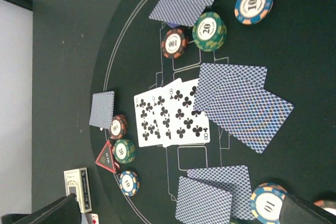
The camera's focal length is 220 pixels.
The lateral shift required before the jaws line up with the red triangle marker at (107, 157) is 12.7 cm left.
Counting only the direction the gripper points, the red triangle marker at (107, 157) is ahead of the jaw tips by 26.0 cm.
